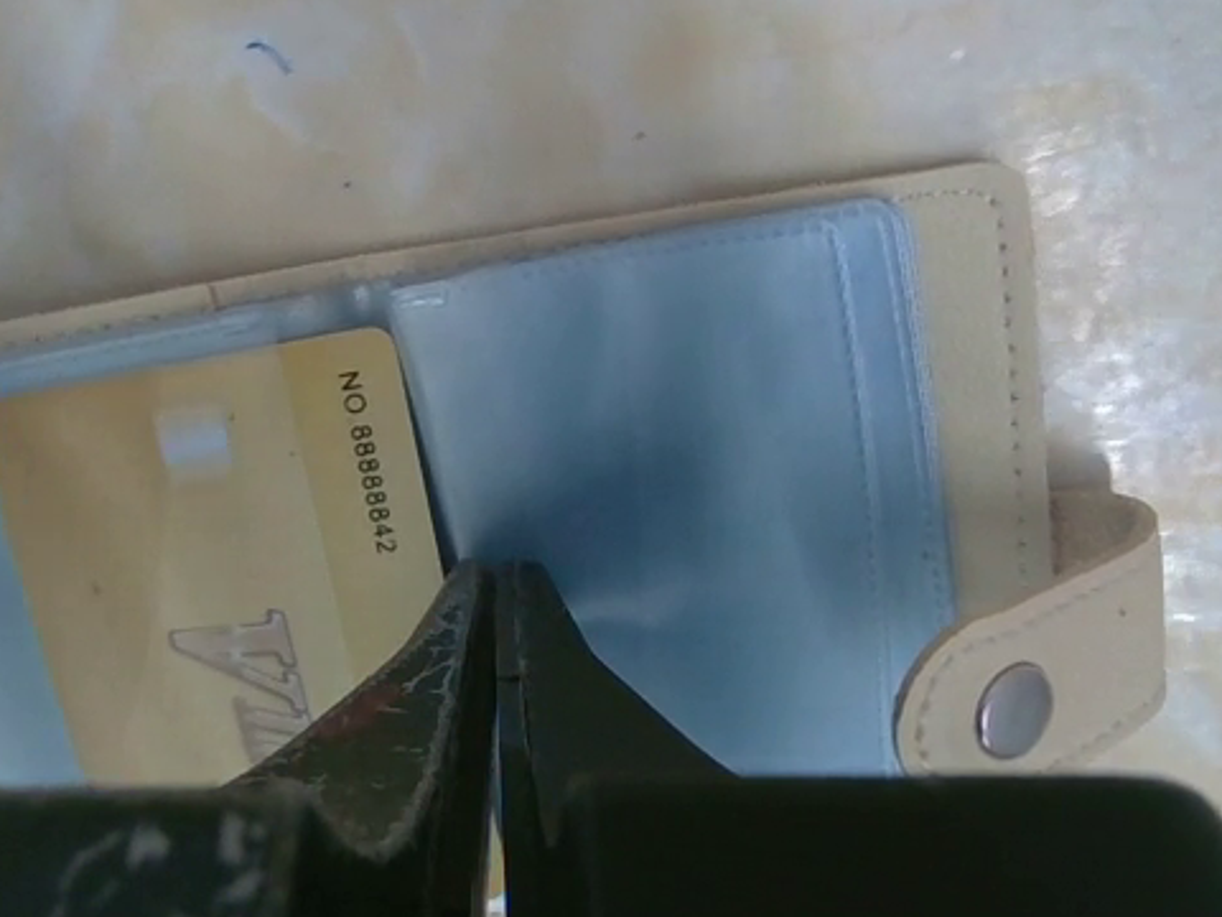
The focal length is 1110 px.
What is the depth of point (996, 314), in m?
0.13
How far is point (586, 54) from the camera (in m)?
0.13
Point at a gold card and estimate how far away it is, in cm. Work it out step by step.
Position in the image: (212, 487)
Endpoints: (31, 606), (432, 524)
Span in pixels = √((432 − 31)² + (606 − 524)²) = 409 px
Actual span ≈ 5.5 cm
Distance from the camera = focal length × actual span / span in pixels = 1110 × 5.5 / 409 = 14.9 cm
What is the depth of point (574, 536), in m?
0.14
